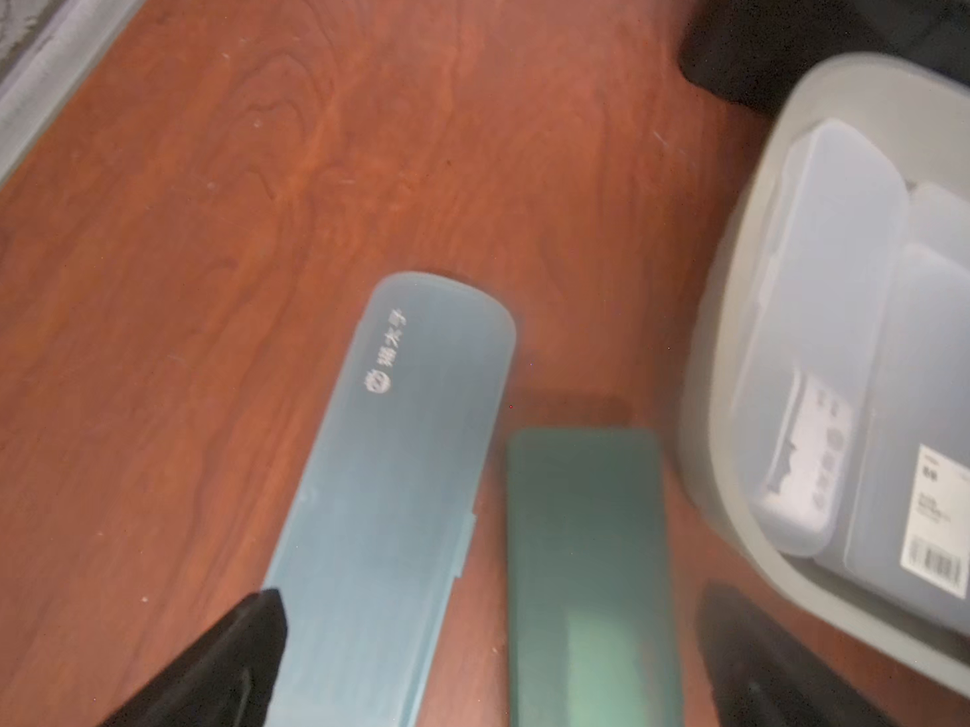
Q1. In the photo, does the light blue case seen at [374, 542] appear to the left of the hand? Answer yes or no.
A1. Yes.

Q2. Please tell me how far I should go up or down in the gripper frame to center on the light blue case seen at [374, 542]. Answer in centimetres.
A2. down by 6.6

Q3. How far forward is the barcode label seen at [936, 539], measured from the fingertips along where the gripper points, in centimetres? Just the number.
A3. 8.3

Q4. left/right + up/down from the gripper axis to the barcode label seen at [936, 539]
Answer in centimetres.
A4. right by 20.3, then down by 7.7

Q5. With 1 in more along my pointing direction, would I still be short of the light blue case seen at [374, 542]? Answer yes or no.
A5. Yes.

